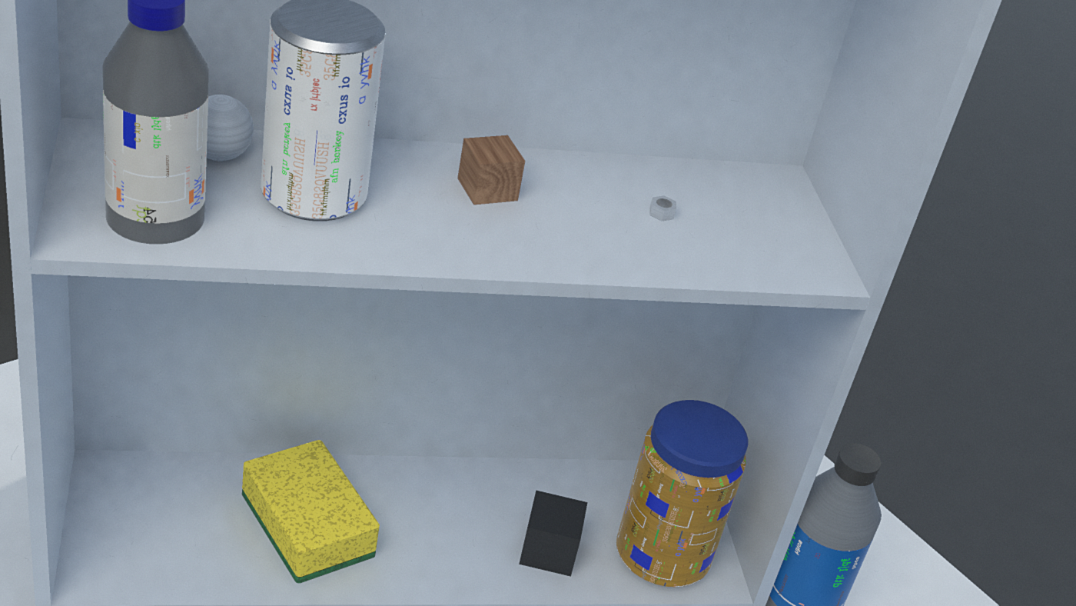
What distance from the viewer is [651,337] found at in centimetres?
111.9

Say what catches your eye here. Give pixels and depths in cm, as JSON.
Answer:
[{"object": "can", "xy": [320, 107], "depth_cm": 83.2}, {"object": "cube", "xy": [553, 533], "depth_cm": 106.4}]

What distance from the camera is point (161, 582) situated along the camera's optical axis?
3.348ft

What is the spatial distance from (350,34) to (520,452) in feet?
1.495

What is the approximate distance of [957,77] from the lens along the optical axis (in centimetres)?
82.3

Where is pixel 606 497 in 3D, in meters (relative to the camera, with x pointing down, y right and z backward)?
(0.156, 0.055, -1.160)

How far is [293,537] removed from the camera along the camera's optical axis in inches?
40.44

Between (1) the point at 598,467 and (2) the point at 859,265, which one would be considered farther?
(1) the point at 598,467

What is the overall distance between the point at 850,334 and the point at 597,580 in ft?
0.935

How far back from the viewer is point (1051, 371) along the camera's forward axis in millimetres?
2843

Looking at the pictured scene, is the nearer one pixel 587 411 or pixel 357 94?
pixel 357 94

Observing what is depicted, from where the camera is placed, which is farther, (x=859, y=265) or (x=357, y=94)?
(x=859, y=265)

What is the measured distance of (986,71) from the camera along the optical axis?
3876 mm

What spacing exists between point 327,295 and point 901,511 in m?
1.638

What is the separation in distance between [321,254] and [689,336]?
36.4 centimetres

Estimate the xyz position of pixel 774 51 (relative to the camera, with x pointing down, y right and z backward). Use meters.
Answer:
(-0.169, 0.159, -0.974)

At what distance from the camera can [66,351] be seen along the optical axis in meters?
1.019

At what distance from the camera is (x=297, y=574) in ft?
3.392
